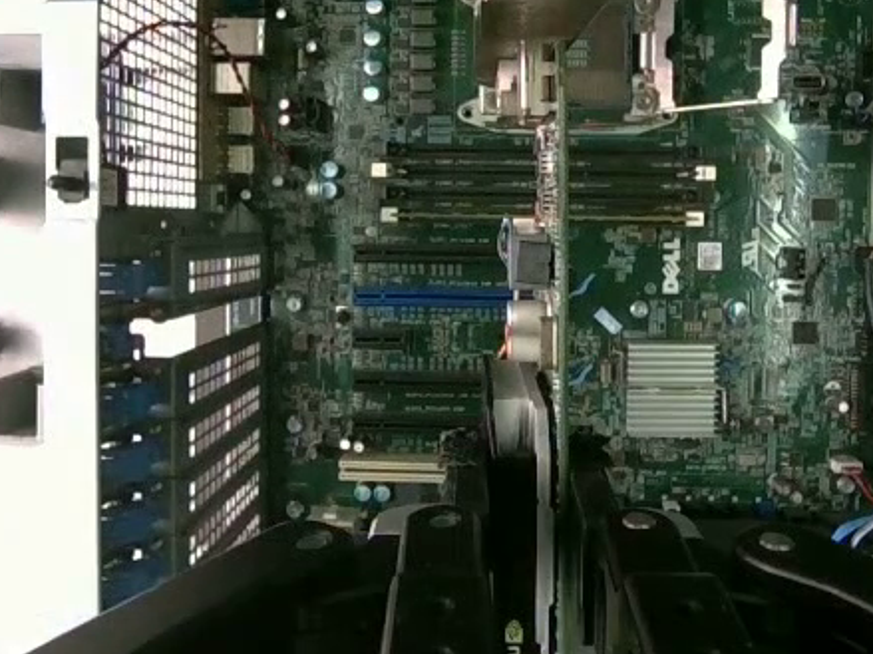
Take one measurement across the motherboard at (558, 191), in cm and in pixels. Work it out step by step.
Real size ~ 29.4 cm
Endpoints: (247, 201), (867, 182)
Size in pixels = sqrt((867 - 247)**2 + (201 - 182)**2) = 620 px
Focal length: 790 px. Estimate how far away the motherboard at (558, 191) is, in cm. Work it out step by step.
Depth = focal length * real size / size in pixels = 790 * 29.4 / 620 = 37.5 cm
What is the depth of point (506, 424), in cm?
14.4
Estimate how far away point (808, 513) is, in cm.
36.8
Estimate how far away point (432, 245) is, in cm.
37.1
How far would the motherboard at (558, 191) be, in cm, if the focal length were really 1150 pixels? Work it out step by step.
Depth = focal length * real size / size in pixels = 1150 * 29.4 / 620 = 54.5 cm
